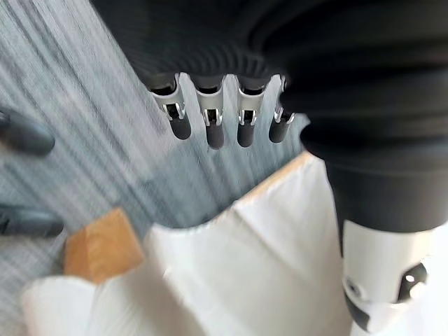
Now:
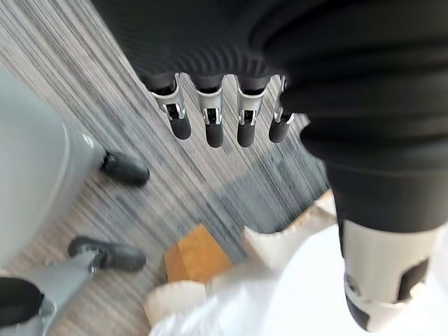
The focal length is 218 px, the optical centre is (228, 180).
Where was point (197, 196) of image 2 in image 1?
[116, 176]
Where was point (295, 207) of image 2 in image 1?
[224, 200]
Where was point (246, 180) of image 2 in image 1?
[177, 167]
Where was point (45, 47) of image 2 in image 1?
out of view
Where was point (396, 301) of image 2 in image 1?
on the gripper
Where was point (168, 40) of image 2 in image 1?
on the gripper
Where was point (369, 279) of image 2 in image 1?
on the gripper
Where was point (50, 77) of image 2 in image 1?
out of view
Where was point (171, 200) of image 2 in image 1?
[82, 178]
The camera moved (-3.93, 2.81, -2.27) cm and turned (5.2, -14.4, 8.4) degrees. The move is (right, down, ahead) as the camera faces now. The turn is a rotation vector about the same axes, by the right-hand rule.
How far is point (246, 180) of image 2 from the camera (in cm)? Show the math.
In image 1: (177, 167)
Lens distortion: small
Corrected for the turn = (177, 167) rotated by (-5.2, 14.4, -8.4) degrees = (233, 190)
Shift in x = 233 - 246 = -13 px
Pixels from centre = 233 - 228 = 5 px
Depth = (focal length · move right - pixels from centre · move ahead) / shift = (218 · (-3.93) - 5 · (-2.27)) / (-13) = (-856.74 - (-11.35)) / (-13) = -845.39 / (-13) = 65.0 cm
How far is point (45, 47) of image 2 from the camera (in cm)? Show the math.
In image 1: out of view, so can't triangulate
Depth ≈ 47.4 cm
